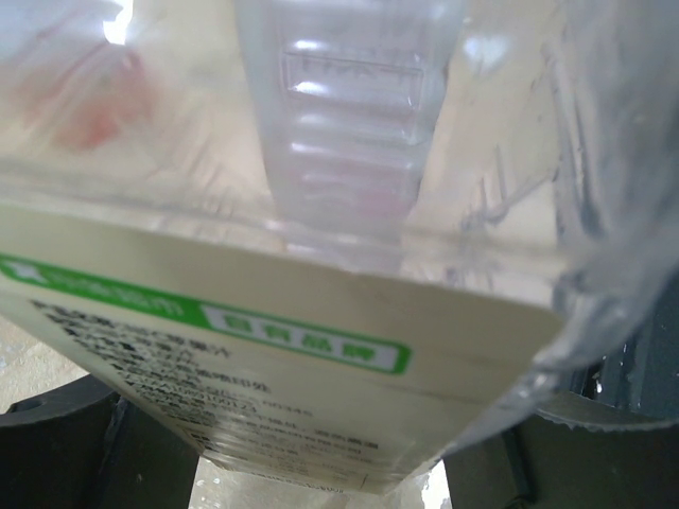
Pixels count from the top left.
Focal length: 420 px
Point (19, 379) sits 8.3 in from the camera.
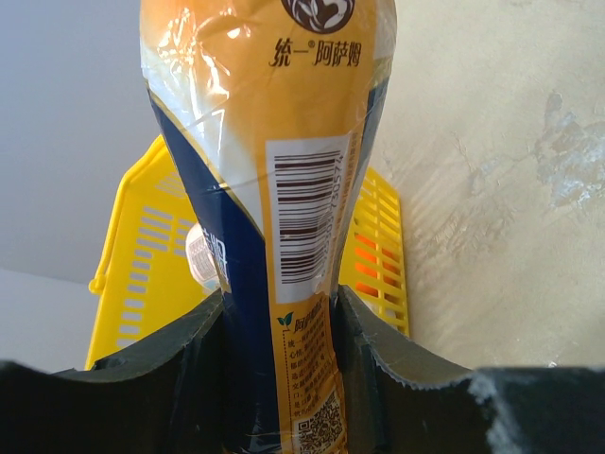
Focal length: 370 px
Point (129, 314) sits 17.2 in from the camera.
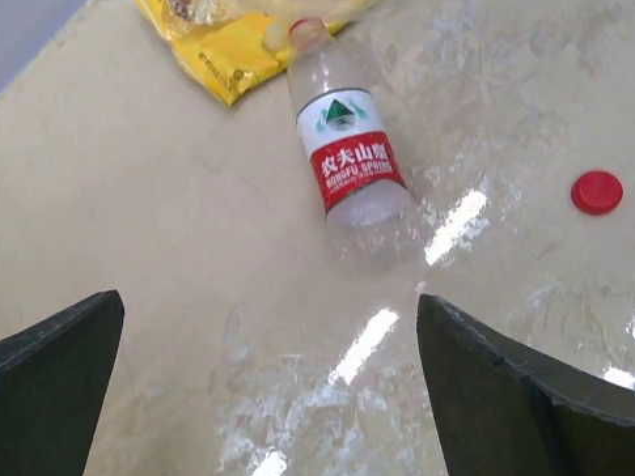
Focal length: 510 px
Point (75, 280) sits 17.1 in from the camera.
